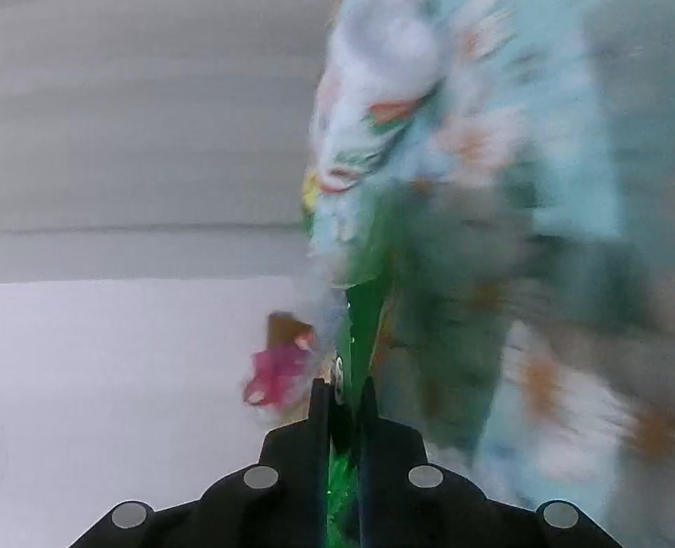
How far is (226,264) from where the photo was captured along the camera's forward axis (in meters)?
1.290

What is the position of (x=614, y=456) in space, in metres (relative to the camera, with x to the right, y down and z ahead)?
(0.089, 0.058, 0.109)

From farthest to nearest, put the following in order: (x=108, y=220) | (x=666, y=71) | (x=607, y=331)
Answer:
1. (x=108, y=220)
2. (x=607, y=331)
3. (x=666, y=71)

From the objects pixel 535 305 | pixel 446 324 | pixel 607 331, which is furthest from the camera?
pixel 446 324

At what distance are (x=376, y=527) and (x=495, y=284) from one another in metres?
0.135

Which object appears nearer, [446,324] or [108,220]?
[446,324]

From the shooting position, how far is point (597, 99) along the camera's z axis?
11.7 centimetres

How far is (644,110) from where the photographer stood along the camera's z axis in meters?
0.099

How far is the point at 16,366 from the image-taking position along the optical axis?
116.4 centimetres

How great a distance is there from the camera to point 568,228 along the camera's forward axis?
136 millimetres

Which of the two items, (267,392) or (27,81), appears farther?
(267,392)

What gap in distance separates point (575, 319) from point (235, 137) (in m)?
1.118

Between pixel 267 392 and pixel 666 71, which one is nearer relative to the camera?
pixel 666 71

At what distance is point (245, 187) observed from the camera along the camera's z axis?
1.225m

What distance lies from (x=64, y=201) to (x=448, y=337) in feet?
4.305

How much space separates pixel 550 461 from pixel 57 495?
6.175 feet

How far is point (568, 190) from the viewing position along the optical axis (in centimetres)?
13.5

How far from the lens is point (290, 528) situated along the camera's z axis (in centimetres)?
6.7

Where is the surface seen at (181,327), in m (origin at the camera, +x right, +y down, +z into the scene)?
(-0.486, 0.164, 1.274)

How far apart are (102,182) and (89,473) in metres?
1.094

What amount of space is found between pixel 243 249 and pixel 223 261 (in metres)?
0.077

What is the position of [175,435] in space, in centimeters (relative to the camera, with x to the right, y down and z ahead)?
(-58.2, 57.2, 139.0)

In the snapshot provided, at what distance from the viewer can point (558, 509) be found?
63mm
